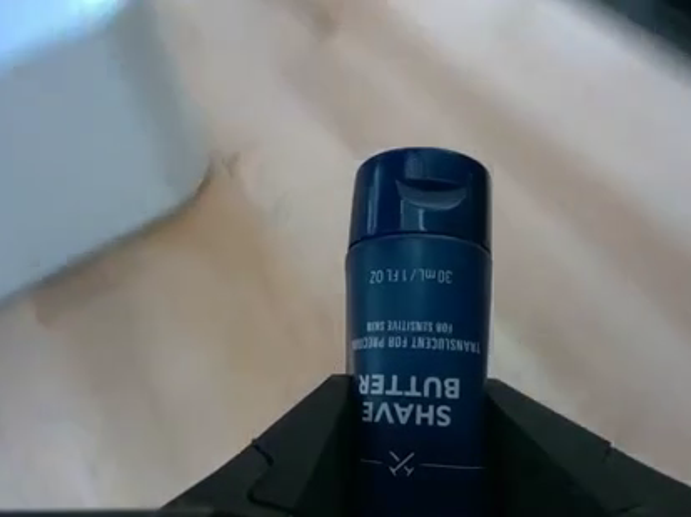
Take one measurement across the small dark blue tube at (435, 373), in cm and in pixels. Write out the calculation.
True size ≈ 2.4 cm
Edge pixels: (349, 373), (486, 373)
Apparent size = 486 - 349 = 137 px
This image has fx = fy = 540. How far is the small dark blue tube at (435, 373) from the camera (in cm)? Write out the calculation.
Depth = focal length × true size / apparent size = 540 × 2.4 / 137 = 9.5 cm
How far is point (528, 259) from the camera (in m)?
0.188
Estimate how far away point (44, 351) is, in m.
0.190
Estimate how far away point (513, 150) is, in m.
0.214
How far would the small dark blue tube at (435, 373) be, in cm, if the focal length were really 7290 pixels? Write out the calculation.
Depth = focal length × true size / apparent size = 7290 × 2.4 / 137 = 127.7 cm
